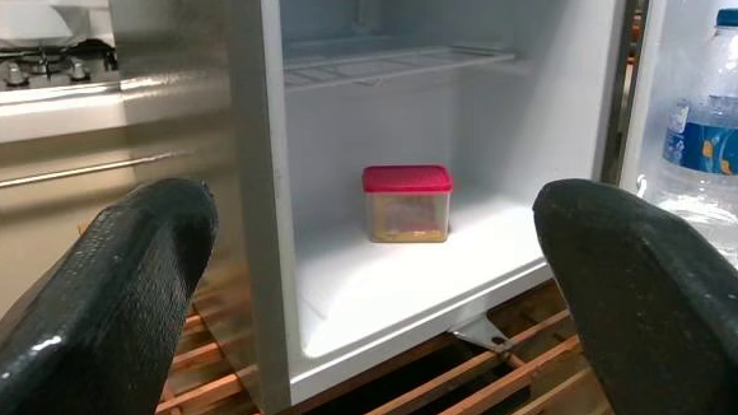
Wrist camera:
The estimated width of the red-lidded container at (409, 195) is 8.4 centimeters.
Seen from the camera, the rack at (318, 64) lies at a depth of 54.8 centimeters.
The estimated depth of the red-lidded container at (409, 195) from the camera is 52.6 centimeters.
